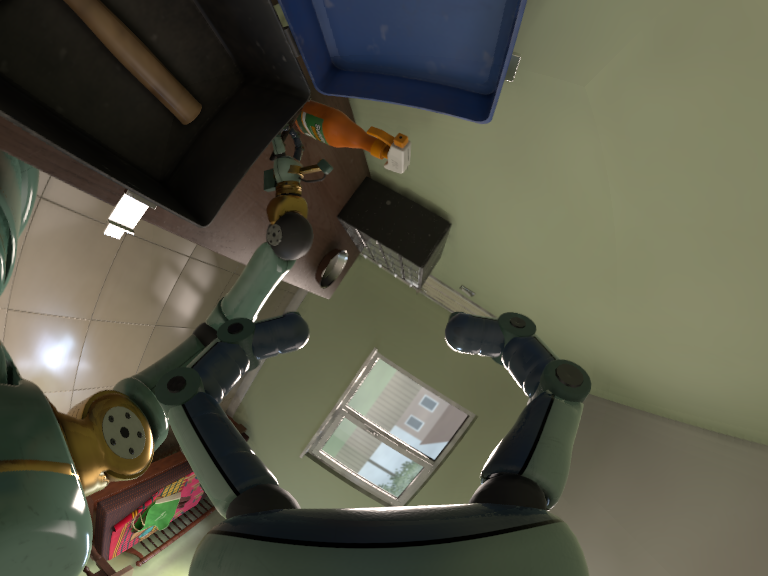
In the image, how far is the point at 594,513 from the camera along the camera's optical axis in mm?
1049

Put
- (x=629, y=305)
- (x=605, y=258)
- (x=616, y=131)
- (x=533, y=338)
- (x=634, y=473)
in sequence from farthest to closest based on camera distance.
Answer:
1. (x=634, y=473)
2. (x=629, y=305)
3. (x=605, y=258)
4. (x=616, y=131)
5. (x=533, y=338)

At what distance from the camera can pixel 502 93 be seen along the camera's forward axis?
32.7 cm

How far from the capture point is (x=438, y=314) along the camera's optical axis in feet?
8.939

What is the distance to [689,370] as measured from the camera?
527mm

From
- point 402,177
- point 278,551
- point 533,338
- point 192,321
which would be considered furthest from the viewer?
point 192,321

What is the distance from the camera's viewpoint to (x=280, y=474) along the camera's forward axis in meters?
2.625

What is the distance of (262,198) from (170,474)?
2.205m

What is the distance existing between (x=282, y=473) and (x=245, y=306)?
3.077 meters

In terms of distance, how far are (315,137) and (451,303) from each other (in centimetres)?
192.5

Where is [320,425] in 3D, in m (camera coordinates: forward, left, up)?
(2.673, 0.626, -1.356)

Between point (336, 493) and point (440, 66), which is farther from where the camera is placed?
point (336, 493)

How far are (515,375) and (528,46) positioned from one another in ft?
1.196

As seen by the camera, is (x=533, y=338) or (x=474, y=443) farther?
(x=474, y=443)

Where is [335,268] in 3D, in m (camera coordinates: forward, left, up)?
(1.047, 0.173, 0.069)

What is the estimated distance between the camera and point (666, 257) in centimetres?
34.6

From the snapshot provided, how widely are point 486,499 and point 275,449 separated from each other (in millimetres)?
3330

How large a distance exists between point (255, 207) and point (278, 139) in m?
0.202

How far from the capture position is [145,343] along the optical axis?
4.252 ft

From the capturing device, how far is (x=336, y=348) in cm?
277.2

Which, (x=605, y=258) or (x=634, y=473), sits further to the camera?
(x=634, y=473)

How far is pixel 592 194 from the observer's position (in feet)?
1.248

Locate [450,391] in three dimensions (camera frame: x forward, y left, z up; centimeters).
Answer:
(260.6, -61.9, -96.3)
